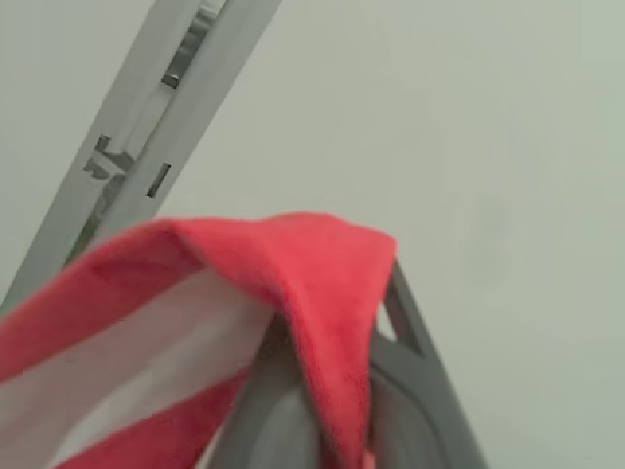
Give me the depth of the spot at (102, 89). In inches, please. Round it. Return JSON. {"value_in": 21}
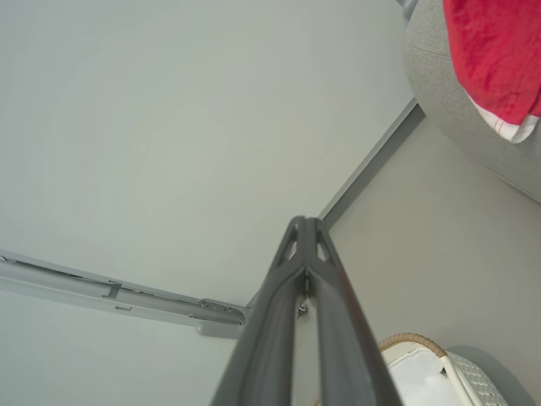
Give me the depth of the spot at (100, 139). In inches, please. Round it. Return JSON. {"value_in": 24}
